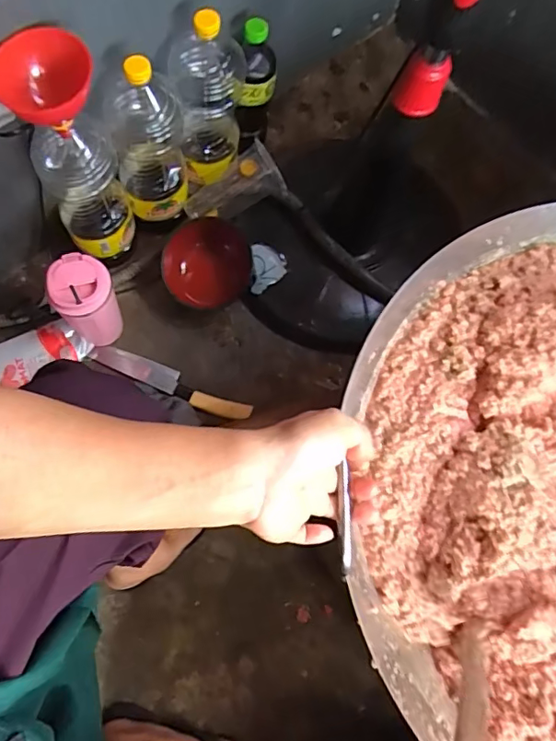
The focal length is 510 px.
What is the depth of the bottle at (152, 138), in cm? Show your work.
Opposite edges: (129, 55), (168, 220)
Actual span ≈ 24.1 cm
Span in the image = √((168 - 129)² + (220 - 55)²) = 170 px
Depth = focal length × actual span / span in the image = 510 × 24.1 / 170 = 72.3 cm
